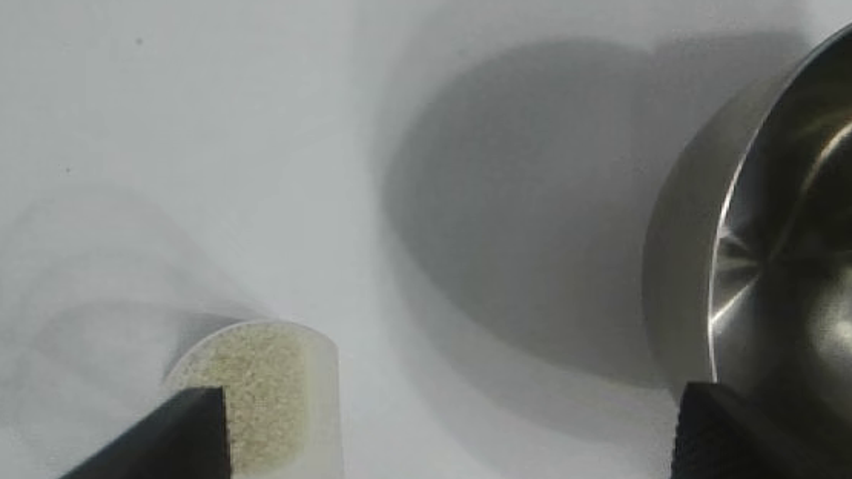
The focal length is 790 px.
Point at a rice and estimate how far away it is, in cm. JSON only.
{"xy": [260, 390], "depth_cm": 34.6}
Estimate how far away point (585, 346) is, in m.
0.396
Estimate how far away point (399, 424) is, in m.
0.367
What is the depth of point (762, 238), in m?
0.394
